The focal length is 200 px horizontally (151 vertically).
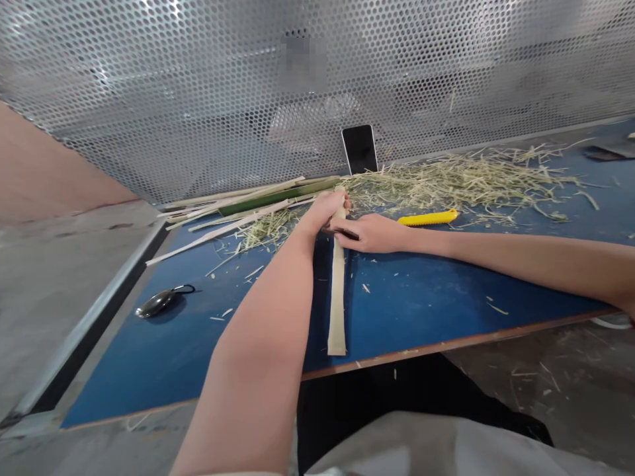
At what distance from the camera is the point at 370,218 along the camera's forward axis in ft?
1.079

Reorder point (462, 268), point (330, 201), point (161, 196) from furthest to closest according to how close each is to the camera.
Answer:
point (161, 196) > point (330, 201) > point (462, 268)

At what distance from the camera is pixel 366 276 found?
32.6 cm

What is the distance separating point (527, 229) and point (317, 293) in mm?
396

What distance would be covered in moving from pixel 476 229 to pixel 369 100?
474mm

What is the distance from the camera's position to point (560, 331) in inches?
35.26

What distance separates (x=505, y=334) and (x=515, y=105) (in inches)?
36.36

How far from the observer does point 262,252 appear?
17.00 inches

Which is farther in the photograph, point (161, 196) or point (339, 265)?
point (161, 196)

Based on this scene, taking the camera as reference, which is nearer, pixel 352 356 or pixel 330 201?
pixel 352 356

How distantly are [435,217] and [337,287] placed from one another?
26.7cm

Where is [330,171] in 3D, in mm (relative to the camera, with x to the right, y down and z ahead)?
(42, -261, 607)

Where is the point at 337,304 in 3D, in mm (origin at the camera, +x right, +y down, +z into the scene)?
(30, 126, 290)

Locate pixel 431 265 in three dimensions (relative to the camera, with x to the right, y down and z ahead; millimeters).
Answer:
(186, 61, 316)

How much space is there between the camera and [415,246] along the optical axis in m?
0.310

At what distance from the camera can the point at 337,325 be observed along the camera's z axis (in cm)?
26.9

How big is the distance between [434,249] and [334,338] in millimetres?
219

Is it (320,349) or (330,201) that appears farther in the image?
(330,201)

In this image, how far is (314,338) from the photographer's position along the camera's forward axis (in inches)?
10.41

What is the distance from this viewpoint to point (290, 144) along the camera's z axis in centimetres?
54.6

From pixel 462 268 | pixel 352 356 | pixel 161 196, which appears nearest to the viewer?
pixel 352 356

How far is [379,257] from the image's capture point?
13.77 inches

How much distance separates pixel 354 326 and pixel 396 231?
194 mm
